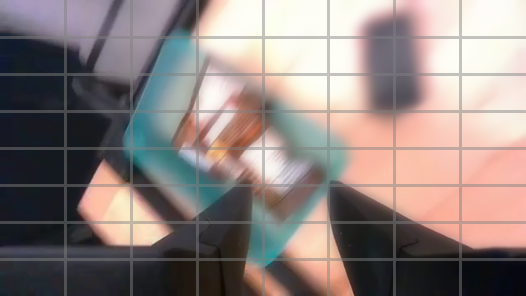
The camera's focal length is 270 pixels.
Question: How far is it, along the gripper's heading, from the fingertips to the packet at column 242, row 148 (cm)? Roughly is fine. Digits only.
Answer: 14

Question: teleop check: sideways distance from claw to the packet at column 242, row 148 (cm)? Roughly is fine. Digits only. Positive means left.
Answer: 3

